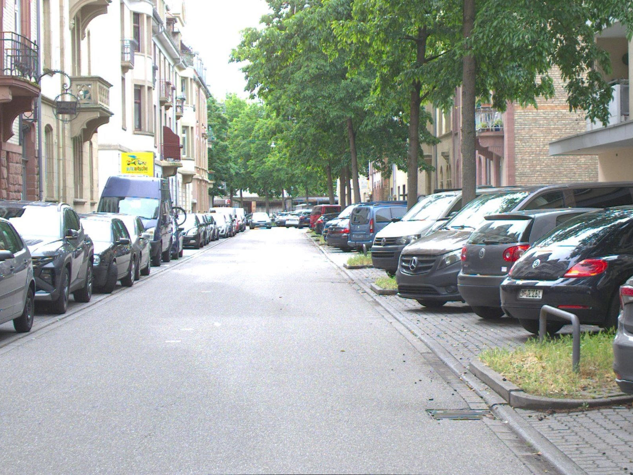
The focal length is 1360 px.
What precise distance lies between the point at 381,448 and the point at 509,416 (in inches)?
66.8

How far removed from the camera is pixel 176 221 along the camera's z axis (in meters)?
39.7

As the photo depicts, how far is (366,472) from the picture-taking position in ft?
26.3

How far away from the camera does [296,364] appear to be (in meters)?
13.5

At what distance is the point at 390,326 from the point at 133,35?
42585mm

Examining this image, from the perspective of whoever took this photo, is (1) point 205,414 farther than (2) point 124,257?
No

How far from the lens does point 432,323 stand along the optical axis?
60.3 feet

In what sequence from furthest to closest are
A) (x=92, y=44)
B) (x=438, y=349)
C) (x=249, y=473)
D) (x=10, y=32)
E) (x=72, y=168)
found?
(x=92, y=44) > (x=72, y=168) > (x=10, y=32) > (x=438, y=349) > (x=249, y=473)

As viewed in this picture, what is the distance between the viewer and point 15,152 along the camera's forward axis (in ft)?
106

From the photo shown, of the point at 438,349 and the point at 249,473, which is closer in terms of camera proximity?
the point at 249,473

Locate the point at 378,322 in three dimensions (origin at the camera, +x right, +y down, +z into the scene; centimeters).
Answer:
(84, 116, 1857)

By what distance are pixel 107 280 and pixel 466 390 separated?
1429 cm

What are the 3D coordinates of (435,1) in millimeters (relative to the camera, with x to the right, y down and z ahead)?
(2786, -5491, 31793)

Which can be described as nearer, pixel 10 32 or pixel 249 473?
pixel 249 473

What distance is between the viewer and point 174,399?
1097cm

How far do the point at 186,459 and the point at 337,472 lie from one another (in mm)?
974

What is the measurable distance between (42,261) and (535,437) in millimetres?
11424

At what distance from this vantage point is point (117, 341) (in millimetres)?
15699

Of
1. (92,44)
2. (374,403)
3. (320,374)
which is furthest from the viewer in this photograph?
(92,44)

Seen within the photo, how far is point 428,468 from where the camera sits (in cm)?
818

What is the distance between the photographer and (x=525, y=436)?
374 inches

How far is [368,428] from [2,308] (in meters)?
6.45

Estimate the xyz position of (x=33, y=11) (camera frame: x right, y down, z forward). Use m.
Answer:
(-7.26, -5.75, 34.75)
